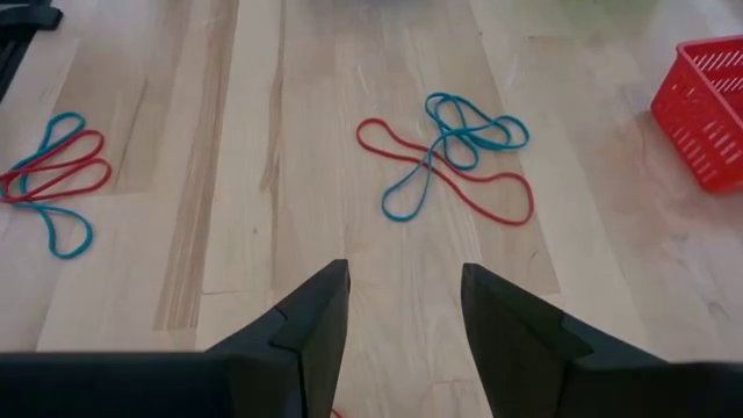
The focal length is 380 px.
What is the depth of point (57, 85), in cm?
31.9
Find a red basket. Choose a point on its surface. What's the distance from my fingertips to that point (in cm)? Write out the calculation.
Where the fingertips would meet: pixel (409, 274), depth ≈ 10.9 cm
Red basket: pixel (698, 103), depth ≈ 27.0 cm
Ahead = object depth - fingertip depth = 27.0 - 10.9 = 16.1 cm
Right of the fingertips ≈ 22.5 cm
Down from the fingertips ≈ -9.6 cm
Total distance = √(ahead² + right² + down²) = √(16.1² + 22.5² + (-9.6)²) = 29.3 cm
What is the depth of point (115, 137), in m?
0.29
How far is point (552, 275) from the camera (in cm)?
25.1
